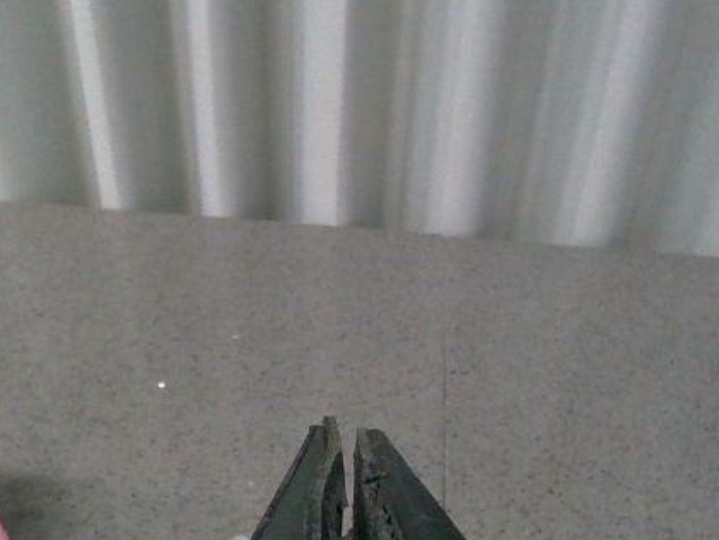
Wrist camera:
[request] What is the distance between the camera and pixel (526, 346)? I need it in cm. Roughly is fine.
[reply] It's about 51 cm away.
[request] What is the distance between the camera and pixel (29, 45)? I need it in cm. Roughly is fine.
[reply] It's about 65 cm away.
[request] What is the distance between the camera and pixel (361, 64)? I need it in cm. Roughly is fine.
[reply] It's about 62 cm away.
